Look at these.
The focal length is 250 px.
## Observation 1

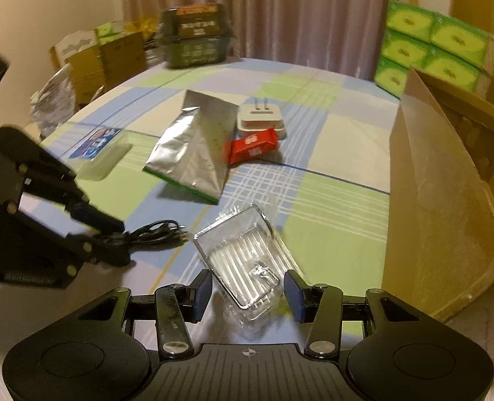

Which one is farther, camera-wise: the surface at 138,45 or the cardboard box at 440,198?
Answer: The surface at 138,45
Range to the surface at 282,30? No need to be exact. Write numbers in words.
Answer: Forty-seven inches
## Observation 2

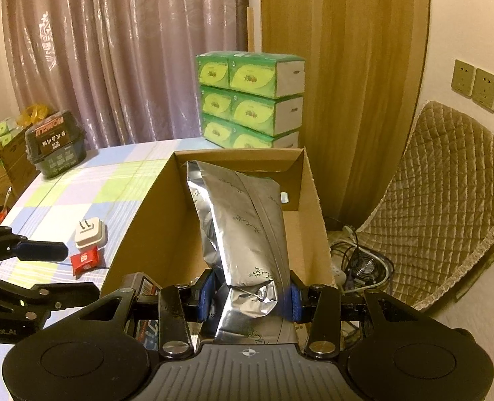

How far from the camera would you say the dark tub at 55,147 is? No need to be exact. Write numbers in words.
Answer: Twenty-two inches
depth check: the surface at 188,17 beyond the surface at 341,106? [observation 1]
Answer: Yes
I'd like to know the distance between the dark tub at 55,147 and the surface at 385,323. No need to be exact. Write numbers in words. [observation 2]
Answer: Thirty-two inches
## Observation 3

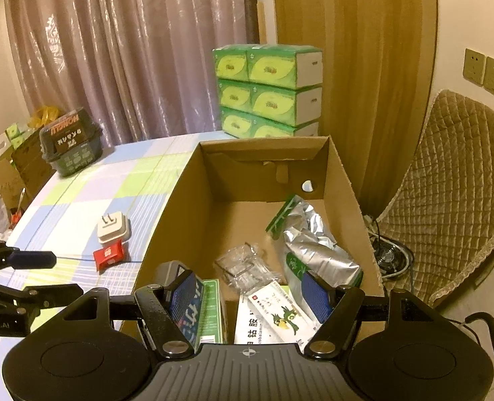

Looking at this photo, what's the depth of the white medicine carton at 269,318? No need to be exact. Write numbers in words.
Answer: Nine inches
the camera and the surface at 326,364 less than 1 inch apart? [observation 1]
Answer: No
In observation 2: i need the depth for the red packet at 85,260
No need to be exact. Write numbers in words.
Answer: Fourteen inches
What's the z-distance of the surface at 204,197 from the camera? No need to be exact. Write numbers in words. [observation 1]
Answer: Ten inches
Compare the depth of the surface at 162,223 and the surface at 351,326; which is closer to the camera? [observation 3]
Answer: The surface at 351,326
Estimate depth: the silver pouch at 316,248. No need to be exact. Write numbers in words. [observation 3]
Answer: Eleven inches
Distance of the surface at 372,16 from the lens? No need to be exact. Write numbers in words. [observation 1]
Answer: Thirty-seven inches
